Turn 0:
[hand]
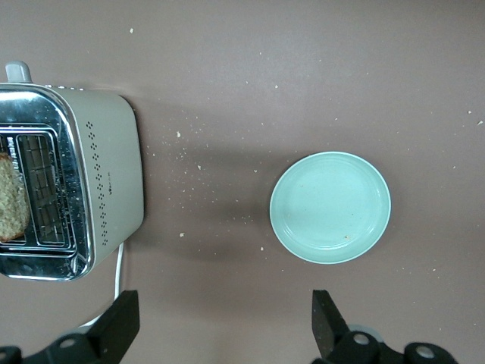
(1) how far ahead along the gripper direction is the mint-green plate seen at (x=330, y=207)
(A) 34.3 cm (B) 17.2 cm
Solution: (A) 34.3 cm
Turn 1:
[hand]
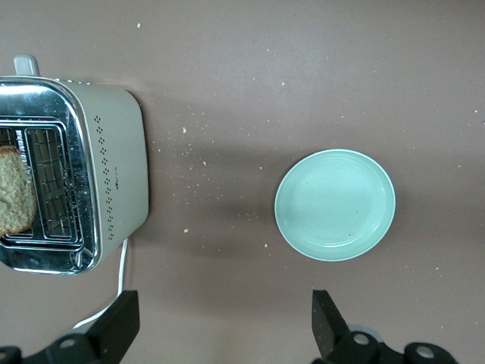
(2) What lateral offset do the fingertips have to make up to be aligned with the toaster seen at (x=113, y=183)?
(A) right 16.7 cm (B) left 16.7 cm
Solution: (B) left 16.7 cm
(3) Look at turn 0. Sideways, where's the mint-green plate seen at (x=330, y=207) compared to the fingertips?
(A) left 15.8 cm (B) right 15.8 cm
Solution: (B) right 15.8 cm
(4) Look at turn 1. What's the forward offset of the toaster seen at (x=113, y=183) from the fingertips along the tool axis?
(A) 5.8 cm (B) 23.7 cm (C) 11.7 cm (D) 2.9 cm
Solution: (B) 23.7 cm
